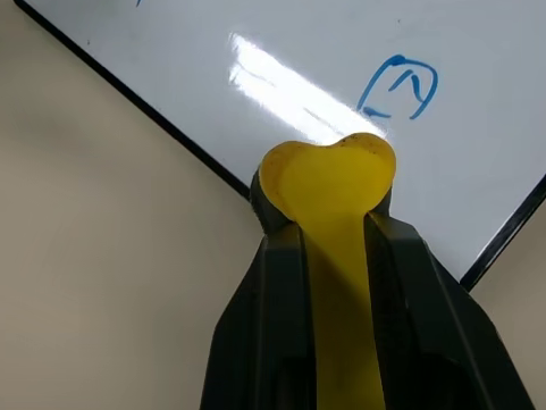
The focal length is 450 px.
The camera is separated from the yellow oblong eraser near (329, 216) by 10.0 centimeters.
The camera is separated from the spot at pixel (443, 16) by 18.0 centimeters.
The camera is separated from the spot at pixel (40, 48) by 23.9 centimeters.
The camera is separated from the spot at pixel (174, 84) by 21.3 centimeters.
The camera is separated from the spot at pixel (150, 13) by 22.0 centimeters.
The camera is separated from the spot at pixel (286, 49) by 19.9 centimeters.
